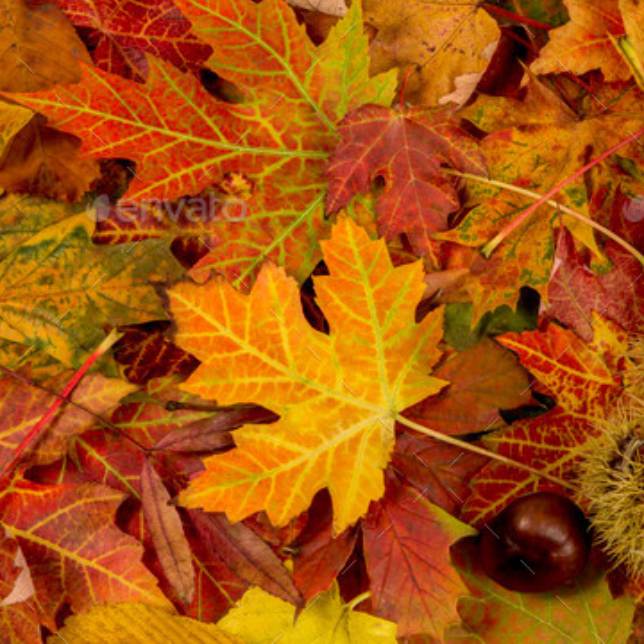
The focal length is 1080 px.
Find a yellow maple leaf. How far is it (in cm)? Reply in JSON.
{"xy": [308, 378], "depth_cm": 30.8}
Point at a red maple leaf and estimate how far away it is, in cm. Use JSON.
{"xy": [555, 428], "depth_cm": 32.9}
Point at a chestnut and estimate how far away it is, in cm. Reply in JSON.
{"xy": [535, 542], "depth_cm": 30.7}
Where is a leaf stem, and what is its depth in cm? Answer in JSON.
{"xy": [571, 213], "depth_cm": 32.8}
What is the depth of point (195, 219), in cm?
33.9
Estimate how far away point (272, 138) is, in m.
0.328
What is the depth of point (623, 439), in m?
0.301
